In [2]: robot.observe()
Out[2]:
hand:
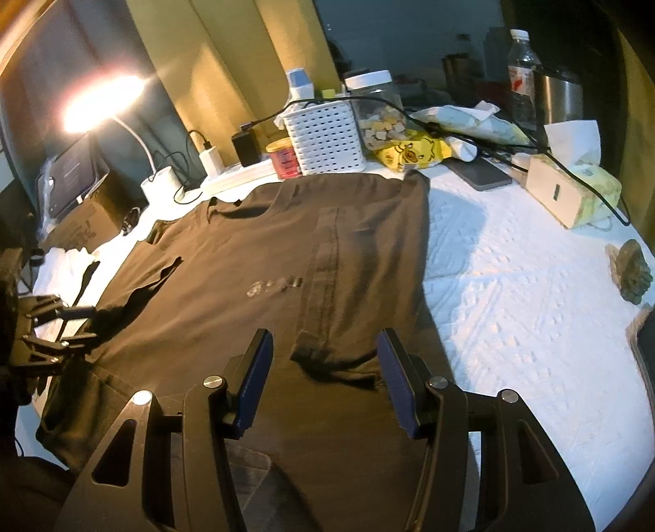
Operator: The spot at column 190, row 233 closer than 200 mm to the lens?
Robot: no
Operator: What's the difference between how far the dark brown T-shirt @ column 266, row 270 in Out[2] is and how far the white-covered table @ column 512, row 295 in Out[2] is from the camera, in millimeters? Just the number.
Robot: 93
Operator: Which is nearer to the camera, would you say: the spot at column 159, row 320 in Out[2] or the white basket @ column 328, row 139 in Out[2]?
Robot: spot at column 159, row 320 in Out[2]
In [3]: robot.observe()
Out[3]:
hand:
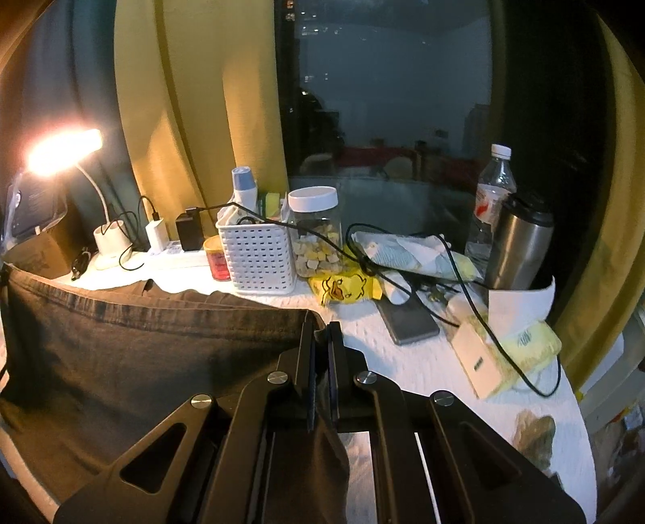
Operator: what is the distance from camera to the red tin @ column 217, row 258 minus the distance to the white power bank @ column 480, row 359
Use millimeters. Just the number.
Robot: 171
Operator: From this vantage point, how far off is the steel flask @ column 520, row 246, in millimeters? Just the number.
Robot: 244
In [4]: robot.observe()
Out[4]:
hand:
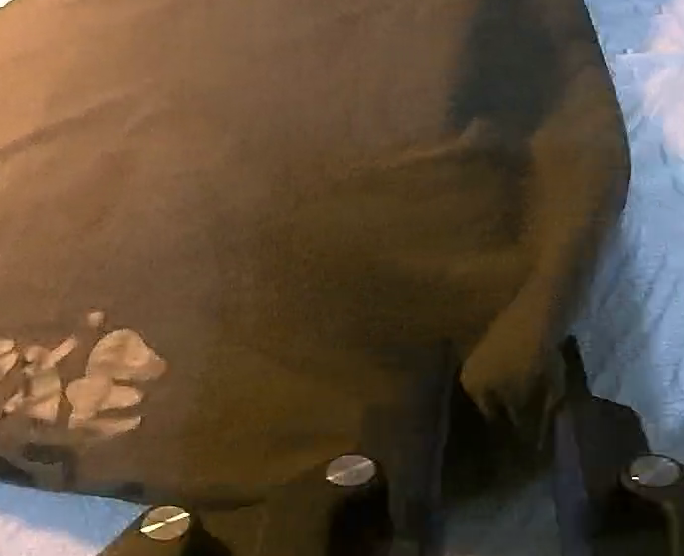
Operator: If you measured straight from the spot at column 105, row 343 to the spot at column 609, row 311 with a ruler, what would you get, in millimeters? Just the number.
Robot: 134
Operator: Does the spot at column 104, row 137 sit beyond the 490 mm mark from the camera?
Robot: no
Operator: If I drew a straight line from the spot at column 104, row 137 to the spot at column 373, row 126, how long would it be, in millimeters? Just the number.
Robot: 119
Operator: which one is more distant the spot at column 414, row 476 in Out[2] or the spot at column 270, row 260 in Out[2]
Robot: spot at column 270, row 260 in Out[2]
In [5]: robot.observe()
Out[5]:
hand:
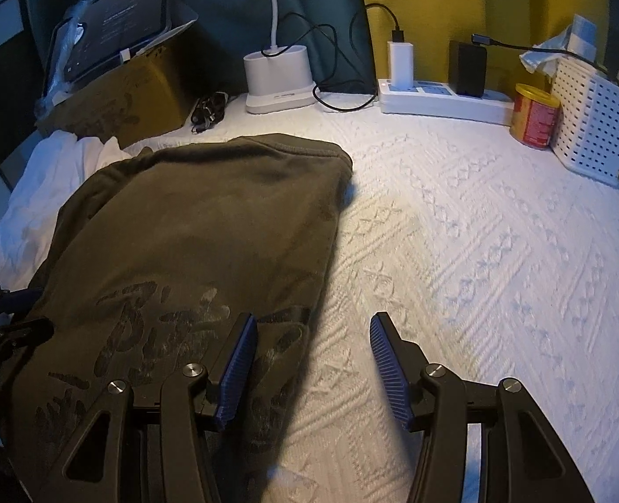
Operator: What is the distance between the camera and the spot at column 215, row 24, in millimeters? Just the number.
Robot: 285
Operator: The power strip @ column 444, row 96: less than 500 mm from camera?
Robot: yes
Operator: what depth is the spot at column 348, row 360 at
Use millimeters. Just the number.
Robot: 115
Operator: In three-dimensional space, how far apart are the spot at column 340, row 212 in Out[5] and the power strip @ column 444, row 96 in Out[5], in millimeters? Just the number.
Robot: 216
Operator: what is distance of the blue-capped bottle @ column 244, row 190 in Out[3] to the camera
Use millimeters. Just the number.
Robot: 332
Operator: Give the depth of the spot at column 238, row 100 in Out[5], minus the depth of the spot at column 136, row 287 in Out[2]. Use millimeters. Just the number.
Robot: 82
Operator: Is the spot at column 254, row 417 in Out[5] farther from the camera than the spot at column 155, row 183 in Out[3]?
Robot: no
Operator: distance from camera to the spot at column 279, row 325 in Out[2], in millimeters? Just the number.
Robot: 198
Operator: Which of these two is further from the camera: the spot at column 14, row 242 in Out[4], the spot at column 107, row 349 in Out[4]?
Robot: spot at column 14, row 242 in Out[4]
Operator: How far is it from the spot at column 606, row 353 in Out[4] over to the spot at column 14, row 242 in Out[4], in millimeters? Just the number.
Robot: 203
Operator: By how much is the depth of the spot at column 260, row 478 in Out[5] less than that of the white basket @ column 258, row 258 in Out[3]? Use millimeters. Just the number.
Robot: 252
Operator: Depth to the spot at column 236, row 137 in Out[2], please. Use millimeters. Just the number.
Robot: 399
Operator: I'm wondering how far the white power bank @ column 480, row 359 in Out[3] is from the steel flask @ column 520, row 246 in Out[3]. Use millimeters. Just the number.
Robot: 159
